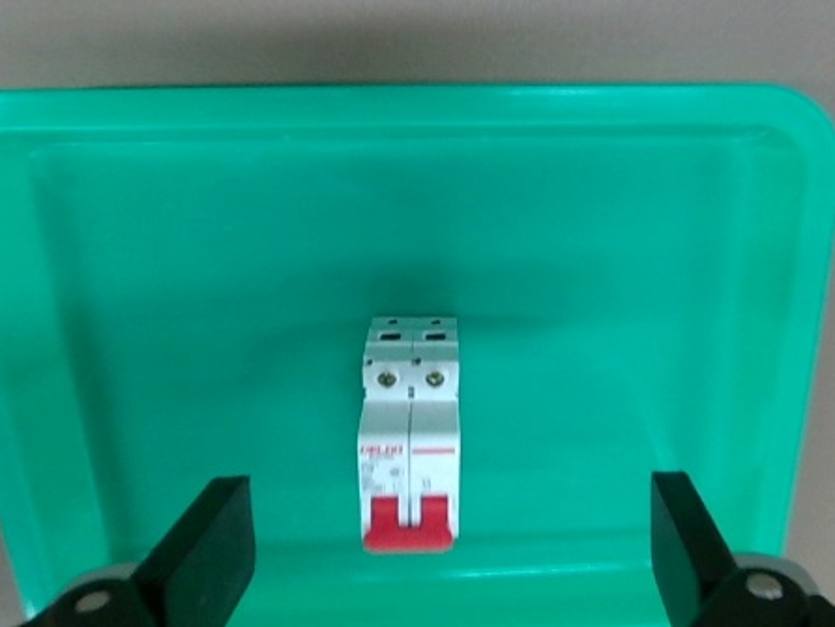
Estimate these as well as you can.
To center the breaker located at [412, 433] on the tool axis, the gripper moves 0.7 inches left and 0.9 inches down.
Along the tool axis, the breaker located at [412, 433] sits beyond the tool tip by 3.4 inches.
